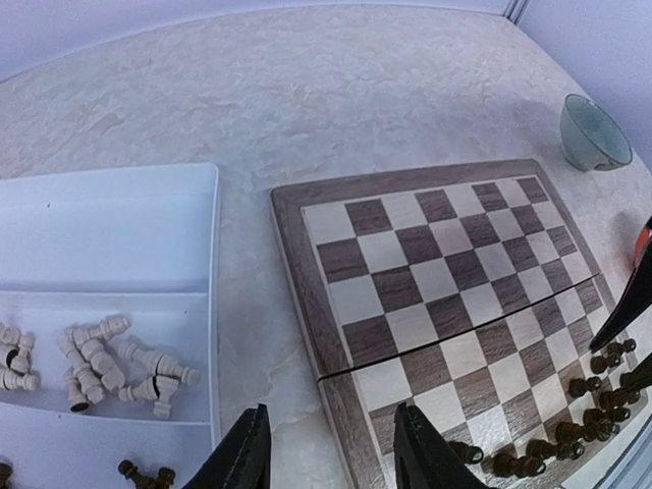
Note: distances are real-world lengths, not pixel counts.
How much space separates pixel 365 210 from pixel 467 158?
16.0cm

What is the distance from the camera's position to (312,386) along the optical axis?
0.751 feet

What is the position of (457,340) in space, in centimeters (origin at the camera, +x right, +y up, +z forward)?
(9.0, -6.6, 23.2)

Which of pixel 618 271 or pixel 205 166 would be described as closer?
pixel 205 166

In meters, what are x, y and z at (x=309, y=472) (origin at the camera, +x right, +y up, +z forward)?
(-0.012, -0.147, 0.201)

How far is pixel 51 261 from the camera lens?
0.775 feet

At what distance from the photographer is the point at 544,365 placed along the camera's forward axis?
0.231m

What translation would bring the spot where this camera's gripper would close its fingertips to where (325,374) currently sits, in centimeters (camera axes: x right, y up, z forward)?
(-0.2, -2.8, 11.7)

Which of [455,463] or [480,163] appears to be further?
[480,163]

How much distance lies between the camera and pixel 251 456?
0.236 ft

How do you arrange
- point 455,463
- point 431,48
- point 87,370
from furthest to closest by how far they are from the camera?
point 431,48, point 87,370, point 455,463

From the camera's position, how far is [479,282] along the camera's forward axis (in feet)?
0.841

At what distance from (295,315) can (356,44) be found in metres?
0.376

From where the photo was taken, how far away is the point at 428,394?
212 mm

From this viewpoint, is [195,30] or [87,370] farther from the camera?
[195,30]

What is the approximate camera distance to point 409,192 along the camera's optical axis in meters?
0.289

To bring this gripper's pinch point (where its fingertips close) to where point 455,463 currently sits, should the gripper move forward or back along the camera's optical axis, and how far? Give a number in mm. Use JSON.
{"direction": "back", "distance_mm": 32}

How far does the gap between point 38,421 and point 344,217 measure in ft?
0.918

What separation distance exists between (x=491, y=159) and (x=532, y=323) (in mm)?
197

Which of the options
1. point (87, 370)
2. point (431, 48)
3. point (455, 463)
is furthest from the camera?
point (431, 48)

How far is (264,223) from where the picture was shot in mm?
284

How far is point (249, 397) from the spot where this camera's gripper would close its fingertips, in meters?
0.145

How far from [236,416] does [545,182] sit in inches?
14.05

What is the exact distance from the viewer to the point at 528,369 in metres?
0.228

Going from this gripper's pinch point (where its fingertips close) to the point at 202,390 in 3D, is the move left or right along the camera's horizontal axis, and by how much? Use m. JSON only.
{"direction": "left", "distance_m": 0.083}

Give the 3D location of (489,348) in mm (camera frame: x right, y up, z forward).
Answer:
(116, -74, 232)

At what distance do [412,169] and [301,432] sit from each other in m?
0.226
